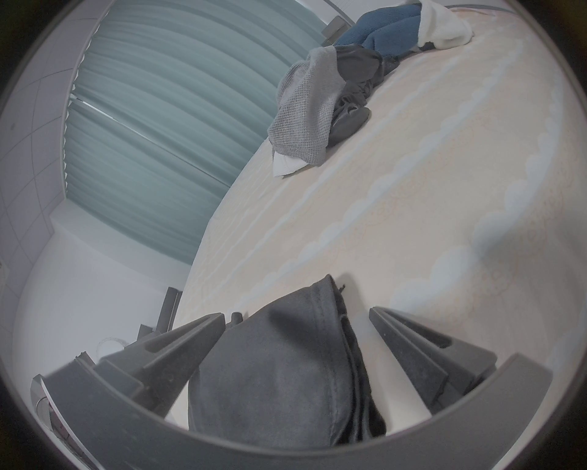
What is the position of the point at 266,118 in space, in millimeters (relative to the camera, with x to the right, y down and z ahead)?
(-230, -988, 1144)

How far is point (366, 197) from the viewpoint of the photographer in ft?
0.402

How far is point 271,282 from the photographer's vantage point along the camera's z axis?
173mm

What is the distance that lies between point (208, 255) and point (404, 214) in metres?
0.654

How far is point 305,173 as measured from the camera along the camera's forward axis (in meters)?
0.227

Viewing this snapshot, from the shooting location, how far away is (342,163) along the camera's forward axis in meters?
0.168

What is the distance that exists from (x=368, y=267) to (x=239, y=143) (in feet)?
5.026

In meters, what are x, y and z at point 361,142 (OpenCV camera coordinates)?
(0.078, -0.107, 0.158)

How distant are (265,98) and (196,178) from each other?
39.58 inches

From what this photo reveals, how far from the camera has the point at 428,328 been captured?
0.052 metres

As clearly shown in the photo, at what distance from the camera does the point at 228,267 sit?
1.020 feet

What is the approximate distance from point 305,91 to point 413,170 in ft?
0.509

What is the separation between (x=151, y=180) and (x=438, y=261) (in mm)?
2125

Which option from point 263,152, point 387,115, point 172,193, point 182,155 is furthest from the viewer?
point 172,193

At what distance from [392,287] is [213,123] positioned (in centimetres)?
160.7

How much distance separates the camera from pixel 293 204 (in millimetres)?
213

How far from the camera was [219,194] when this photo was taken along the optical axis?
1.578 metres

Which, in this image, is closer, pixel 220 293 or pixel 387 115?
pixel 387 115

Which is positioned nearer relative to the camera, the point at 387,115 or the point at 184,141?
the point at 387,115

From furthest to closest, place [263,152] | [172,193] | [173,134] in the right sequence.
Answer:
[172,193]
[173,134]
[263,152]

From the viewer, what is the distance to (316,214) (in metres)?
0.165

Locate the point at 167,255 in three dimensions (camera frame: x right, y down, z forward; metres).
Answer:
(-1.980, 0.314, 2.093)

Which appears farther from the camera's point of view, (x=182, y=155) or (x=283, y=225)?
(x=182, y=155)
